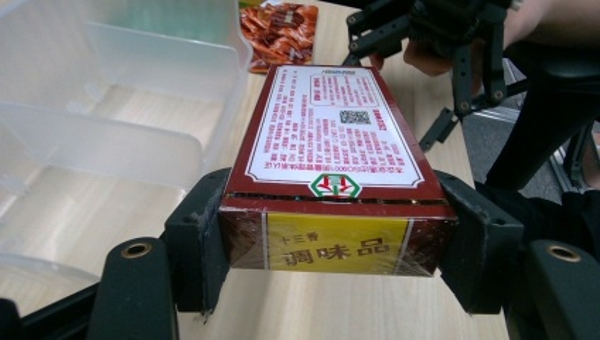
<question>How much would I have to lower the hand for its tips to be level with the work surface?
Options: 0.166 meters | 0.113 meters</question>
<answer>0.113 meters</answer>
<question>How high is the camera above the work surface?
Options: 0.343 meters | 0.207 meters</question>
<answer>0.207 meters</answer>
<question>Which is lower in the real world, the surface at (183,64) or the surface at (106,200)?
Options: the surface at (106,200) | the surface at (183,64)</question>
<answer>the surface at (106,200)</answer>
